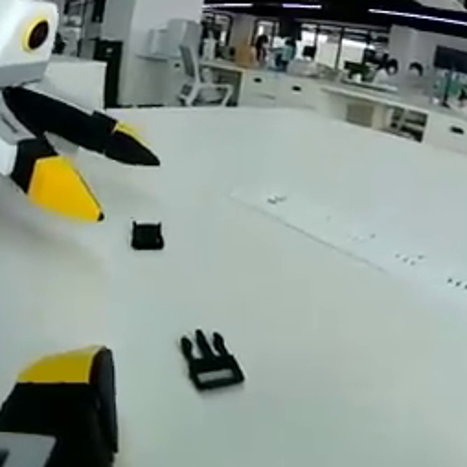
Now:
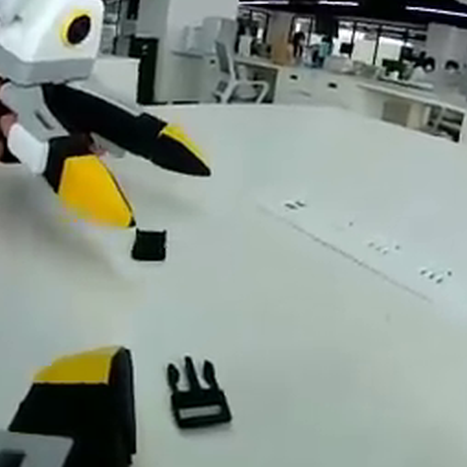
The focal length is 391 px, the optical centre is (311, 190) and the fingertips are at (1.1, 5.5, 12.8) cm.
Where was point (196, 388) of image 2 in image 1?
[208, 356]
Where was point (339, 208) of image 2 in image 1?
[315, 203]
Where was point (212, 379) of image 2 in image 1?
[221, 347]
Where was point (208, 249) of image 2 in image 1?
[198, 240]
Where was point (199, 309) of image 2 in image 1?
[190, 297]
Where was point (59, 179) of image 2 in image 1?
[29, 180]
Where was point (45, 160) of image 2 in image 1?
[13, 162]
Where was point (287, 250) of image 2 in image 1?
[271, 241]
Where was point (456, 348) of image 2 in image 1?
[440, 329]
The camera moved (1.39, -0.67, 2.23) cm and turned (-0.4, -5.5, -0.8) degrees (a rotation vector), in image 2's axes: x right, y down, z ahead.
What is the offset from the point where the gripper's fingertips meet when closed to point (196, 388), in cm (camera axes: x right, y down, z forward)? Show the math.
Match in image 1: (208, 356)
Lens distortion: too large to triangulate
Depth ≈ 12.7 cm
Right of the camera ≈ -4.3 cm
Down from the camera ≈ 7.4 cm
From the fingertips = (right, down, depth) - fingertips = (-4.3, 7.4, 12.7) - (1.1, 5.5, 12.8) = (-5.4, 1.9, -0.1) cm
Would closing now pinch that exact spot? no
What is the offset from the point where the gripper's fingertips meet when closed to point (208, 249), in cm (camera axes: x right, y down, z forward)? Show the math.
Match in image 1: (198, 240)
Lens distortion: small
Corrected for the turn = (198, 240) rotated by (0.4, 5.5, 0.8) degrees = (237, 235)
Parallax in x = 237 - 208 = 29 px
Pixels from centre = 237 - 311 = -74 px
Depth = (focal length × move right - pixels from centre × move ahead) / parallax = (391 × 1.39 - (-74) × 2.23) / 29 = (543.49 - (-165.02)) / 29 = 708.51 / 29 = 24.4 cm
Right of the camera ≈ -6.6 cm
Down from the camera ≈ 3.8 cm
From the fingertips = (right, down, depth) - fingertips = (-6.6, 3.8, 24.4) - (1.1, 5.5, 12.8) = (-7.7, -1.7, 11.6) cm
Would closing now pinch that exact spot? no
